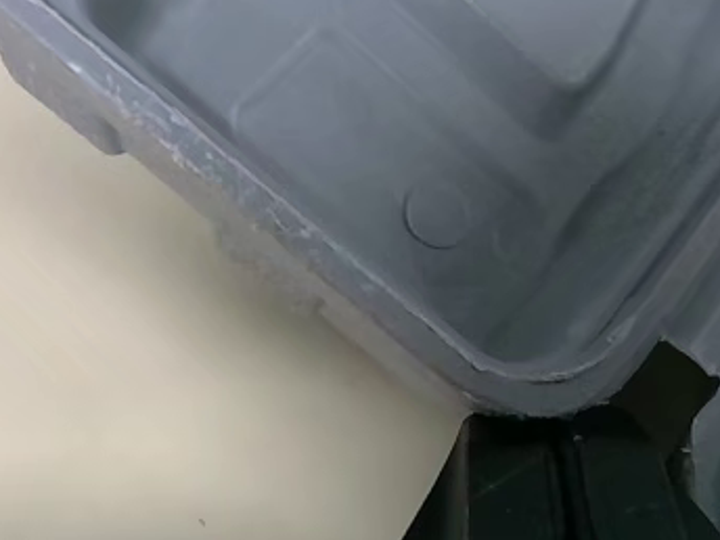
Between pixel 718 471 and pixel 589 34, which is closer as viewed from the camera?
pixel 718 471

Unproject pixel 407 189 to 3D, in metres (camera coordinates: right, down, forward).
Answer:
(0.006, -0.009, 0.098)

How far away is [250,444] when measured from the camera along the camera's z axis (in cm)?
9.4

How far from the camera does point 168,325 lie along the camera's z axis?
98 millimetres

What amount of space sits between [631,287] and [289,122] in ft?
0.140

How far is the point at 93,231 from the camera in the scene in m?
0.101

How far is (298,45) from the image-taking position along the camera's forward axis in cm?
10.2

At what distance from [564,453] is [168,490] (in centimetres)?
4.6

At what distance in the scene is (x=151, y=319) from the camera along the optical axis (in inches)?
3.88

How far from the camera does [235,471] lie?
9.3 centimetres

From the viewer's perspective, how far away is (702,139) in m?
0.102

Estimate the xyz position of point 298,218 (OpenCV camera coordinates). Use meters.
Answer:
(-0.006, -0.005, 0.080)

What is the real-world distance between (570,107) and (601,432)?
4.7 centimetres

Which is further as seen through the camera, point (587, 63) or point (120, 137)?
point (587, 63)

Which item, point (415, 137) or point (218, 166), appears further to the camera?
point (415, 137)

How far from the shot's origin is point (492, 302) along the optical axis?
0.095 meters

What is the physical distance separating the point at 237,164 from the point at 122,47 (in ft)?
0.067

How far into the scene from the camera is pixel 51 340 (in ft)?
0.327

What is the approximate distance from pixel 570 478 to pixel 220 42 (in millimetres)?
62

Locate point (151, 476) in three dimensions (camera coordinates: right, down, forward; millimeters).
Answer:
(-23, 24, 95)
